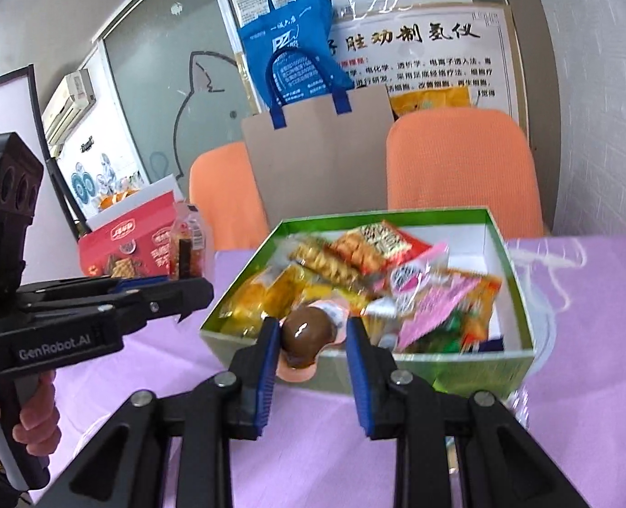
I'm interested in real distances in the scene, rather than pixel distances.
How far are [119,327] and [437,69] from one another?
0.949 m

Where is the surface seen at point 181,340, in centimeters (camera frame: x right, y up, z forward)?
(-17.5, -11.6, 33.3)

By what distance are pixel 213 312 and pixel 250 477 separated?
6.26 inches

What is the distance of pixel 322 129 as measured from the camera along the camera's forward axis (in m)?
0.673

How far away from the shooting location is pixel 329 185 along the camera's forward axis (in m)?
0.745

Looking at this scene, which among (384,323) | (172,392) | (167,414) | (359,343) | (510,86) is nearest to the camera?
(167,414)

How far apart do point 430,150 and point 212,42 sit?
0.957 metres

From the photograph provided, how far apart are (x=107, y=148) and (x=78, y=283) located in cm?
184.0

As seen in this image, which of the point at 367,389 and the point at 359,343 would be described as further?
the point at 359,343

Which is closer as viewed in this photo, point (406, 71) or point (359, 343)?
point (359, 343)

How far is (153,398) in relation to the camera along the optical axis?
6.4 cm

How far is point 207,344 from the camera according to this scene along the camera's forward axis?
0.804 ft

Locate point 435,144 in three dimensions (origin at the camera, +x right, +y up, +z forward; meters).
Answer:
(0.262, 0.235, 0.529)

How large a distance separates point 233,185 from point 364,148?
1.457ft

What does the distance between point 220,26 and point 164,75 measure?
15.19 inches

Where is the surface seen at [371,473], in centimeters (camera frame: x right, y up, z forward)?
(4.3, -16.1, 15.6)

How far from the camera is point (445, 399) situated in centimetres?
7.0

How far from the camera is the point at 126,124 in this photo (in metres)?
1.201

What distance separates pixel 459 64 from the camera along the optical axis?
625 millimetres

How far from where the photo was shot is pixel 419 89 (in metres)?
0.727

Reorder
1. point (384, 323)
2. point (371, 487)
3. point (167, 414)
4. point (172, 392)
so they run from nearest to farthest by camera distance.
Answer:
point (167, 414) < point (371, 487) < point (384, 323) < point (172, 392)

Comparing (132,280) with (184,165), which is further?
(184,165)

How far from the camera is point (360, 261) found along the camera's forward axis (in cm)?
26.9
